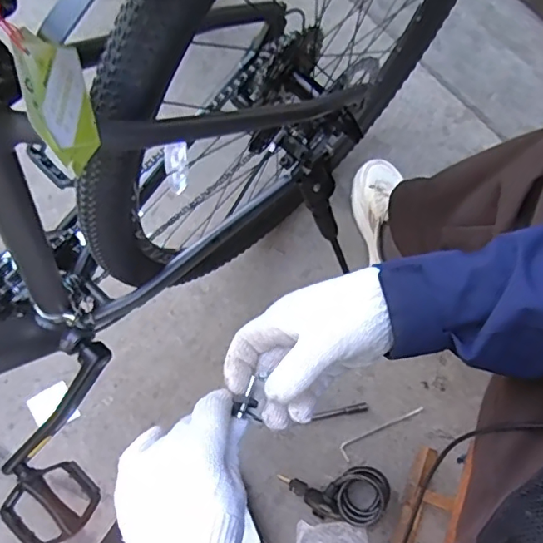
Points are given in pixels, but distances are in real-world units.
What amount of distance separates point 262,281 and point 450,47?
24.87 inches

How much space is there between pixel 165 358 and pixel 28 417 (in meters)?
0.260

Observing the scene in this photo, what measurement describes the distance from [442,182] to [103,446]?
2.254 ft

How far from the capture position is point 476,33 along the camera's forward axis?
1132mm

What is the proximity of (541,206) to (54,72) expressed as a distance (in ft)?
1.332

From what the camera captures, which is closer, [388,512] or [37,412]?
[388,512]

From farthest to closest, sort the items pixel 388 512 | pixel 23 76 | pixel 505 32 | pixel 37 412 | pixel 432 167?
pixel 505 32 → pixel 432 167 → pixel 37 412 → pixel 388 512 → pixel 23 76

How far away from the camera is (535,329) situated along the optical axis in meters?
0.379

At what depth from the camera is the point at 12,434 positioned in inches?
34.68

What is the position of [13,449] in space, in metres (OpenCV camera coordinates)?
(-0.451, 0.314, 0.875)

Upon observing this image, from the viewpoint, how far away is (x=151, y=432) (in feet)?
1.392

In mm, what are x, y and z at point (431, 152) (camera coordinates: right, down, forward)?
(311, -222, 1025)

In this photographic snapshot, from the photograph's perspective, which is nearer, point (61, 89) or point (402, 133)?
point (61, 89)

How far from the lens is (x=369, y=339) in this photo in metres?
0.387

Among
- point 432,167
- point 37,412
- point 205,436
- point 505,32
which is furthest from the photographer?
point 505,32

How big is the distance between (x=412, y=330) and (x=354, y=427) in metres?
0.515

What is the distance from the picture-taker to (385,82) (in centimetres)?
90.8

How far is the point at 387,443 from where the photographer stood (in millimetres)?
840

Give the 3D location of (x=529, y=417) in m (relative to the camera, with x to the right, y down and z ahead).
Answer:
(0.241, 0.137, 0.457)

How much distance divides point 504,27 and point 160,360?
97.8cm

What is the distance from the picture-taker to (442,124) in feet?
3.447

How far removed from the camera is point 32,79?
0.318m

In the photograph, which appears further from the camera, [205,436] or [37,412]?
[37,412]
